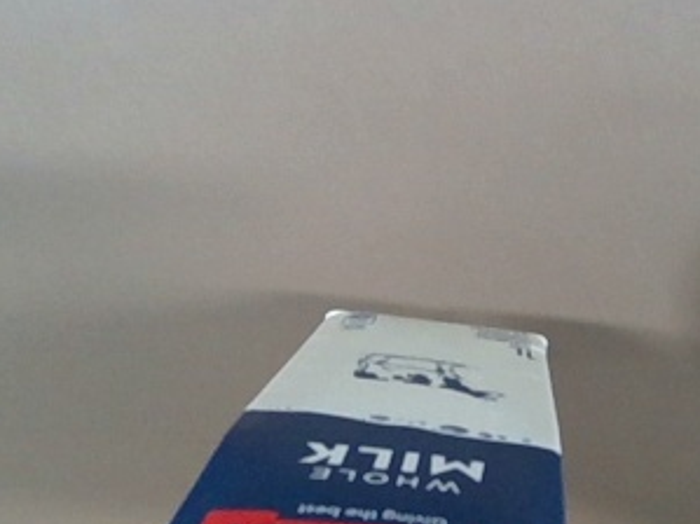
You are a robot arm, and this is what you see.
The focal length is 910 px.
* **depth of the surface at (450, 104):** 36.9 cm
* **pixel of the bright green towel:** No bright green towel in this image
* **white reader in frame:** No
* **front-most of the surface at (448, 235), the surface at (78, 501):** The surface at (448, 235)
* **pixel of the milk:** (371, 511)
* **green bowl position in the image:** Not in this picture
